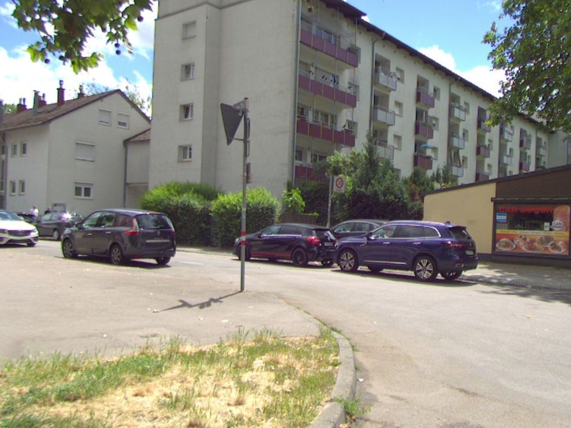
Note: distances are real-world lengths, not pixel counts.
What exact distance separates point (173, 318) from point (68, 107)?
124 ft

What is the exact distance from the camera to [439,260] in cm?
1599

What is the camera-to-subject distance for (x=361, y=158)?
2878 centimetres

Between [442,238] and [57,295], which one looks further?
[442,238]

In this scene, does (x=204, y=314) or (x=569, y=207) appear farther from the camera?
(x=569, y=207)

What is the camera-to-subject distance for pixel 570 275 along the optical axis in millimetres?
18154

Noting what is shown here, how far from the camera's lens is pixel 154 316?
8.11 meters

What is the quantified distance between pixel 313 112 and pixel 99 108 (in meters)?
16.7

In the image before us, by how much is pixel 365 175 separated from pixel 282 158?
8.22 meters

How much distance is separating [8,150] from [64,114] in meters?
6.52

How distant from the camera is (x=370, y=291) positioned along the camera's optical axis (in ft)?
41.0

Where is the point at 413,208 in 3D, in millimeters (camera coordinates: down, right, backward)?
(-257, 6521, -28998)

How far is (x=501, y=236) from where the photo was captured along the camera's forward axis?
78.6 feet

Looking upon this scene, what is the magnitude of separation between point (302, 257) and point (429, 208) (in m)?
9.70

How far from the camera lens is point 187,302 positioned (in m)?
9.45

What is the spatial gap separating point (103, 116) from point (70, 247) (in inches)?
1093

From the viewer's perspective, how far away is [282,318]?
853cm

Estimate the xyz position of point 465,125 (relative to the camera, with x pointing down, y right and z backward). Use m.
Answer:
(-8.82, 18.75, -59.45)

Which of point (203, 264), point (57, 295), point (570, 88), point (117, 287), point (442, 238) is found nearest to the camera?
point (57, 295)

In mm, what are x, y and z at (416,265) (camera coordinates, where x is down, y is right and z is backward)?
(1420, 3796, -16426)

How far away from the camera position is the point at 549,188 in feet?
76.7

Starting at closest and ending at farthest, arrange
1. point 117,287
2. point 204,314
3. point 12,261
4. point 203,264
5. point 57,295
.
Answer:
point 204,314 < point 57,295 < point 117,287 < point 12,261 < point 203,264

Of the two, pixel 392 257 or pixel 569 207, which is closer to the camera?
pixel 392 257
